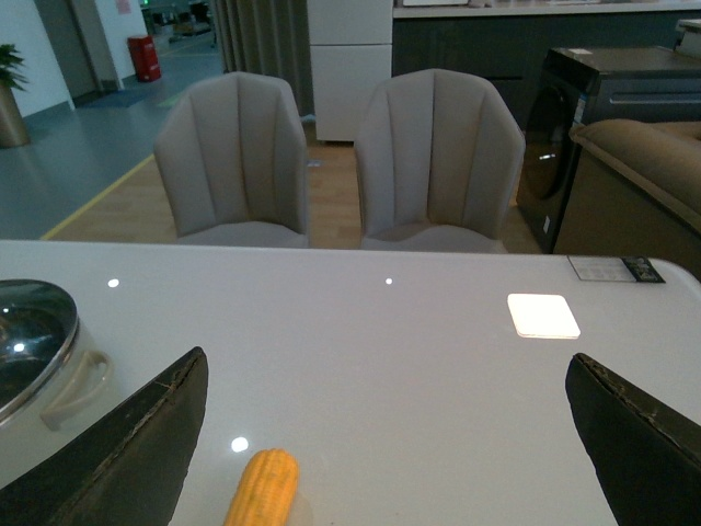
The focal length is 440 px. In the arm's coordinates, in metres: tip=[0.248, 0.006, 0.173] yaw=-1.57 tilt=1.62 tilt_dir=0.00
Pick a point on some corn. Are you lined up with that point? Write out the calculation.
Corn: pixel (264, 492)
Spot straight below the gripper: below the image
Error right in the image ~ -0.091 m
Error up in the image ~ 0.163 m
Image right, in the arm's axes = (cos(yaw), sin(yaw)) = (cos(-1.57), sin(-1.57)) = (0.001, -1.000)
Image up, in the arm's axes = (-sin(yaw), cos(yaw)) = (1.000, 0.001)
Move = error right * image right + error up * image up = -0.091 * (0.001, -1.000) + 0.163 * (1.000, 0.001) = (0.163, 0.091) m
Target = tip + move = (0.248, 0.006) + (0.163, 0.091) = (0.411, 0.097) m
Distance to move = sqrt(0.163**2 + 0.091**2) = 0.187 m
Lined up (within 0.02 m)? 0.187 >= 0.02, so no
